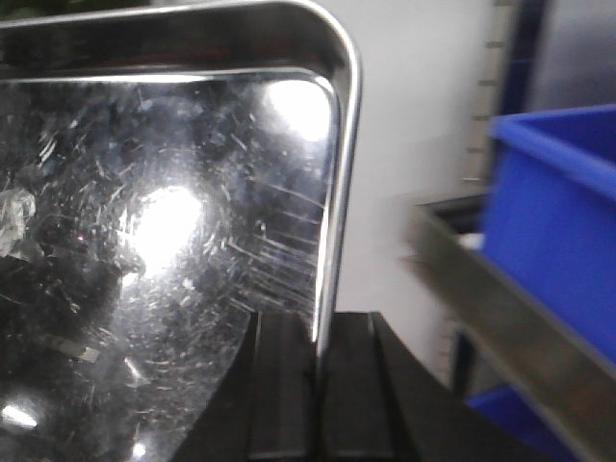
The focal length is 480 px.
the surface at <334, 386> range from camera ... 3 inches
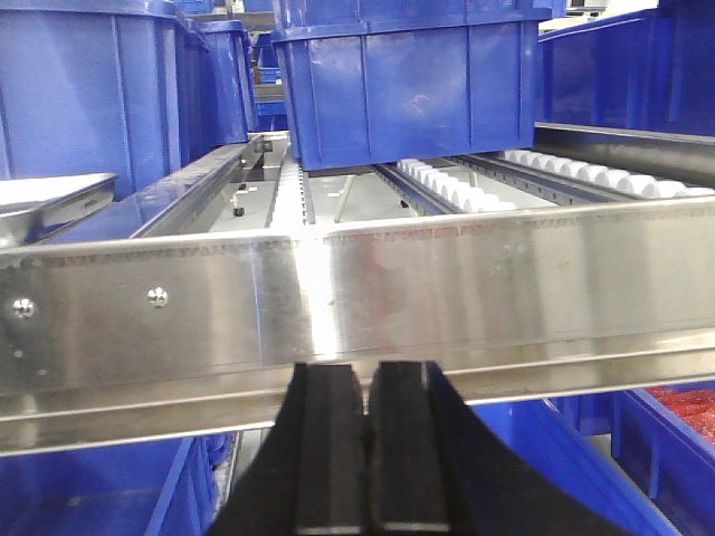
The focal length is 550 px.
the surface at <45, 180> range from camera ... 19 inches
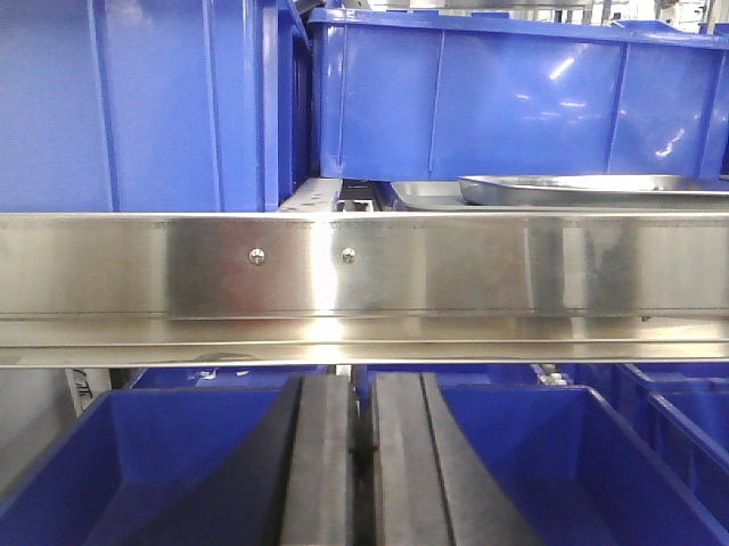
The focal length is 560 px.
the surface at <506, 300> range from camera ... 14 inches
